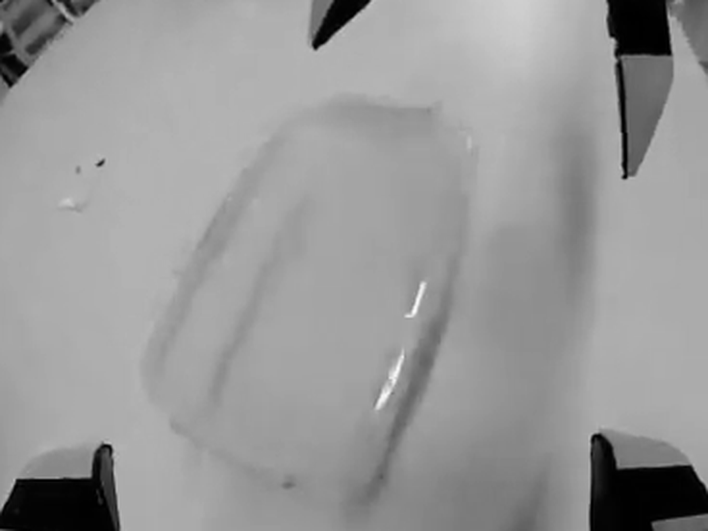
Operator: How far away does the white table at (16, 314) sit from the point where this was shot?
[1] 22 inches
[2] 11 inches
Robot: [2] 11 inches
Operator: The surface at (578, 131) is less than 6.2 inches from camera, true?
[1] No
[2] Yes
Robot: [1] No
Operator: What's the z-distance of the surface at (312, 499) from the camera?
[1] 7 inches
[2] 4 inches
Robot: [1] 7 inches
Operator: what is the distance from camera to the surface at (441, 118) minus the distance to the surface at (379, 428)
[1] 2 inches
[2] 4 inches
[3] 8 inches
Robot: [2] 4 inches
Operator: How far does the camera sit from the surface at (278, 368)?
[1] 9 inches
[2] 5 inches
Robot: [1] 9 inches
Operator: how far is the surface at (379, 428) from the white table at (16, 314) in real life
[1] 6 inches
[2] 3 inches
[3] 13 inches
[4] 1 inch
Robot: [3] 13 inches
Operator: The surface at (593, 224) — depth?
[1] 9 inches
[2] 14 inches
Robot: [1] 9 inches
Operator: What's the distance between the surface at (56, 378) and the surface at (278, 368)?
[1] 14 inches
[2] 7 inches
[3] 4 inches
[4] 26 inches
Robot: [2] 7 inches
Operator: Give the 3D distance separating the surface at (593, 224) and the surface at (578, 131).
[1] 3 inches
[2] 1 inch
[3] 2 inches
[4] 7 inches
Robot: [1] 3 inches
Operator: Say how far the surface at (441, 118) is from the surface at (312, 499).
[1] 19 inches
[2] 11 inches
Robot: [2] 11 inches
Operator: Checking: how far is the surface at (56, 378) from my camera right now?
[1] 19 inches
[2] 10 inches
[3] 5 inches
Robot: [2] 10 inches
